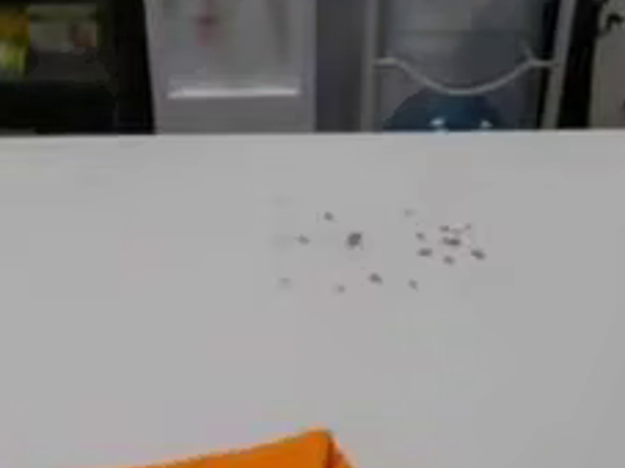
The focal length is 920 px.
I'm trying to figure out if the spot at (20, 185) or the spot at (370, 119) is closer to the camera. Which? spot at (20, 185)
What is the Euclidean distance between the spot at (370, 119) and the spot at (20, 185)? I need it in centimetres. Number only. 122.5
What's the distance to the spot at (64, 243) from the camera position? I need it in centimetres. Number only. 52.6
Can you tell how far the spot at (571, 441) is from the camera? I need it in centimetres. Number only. 38.6
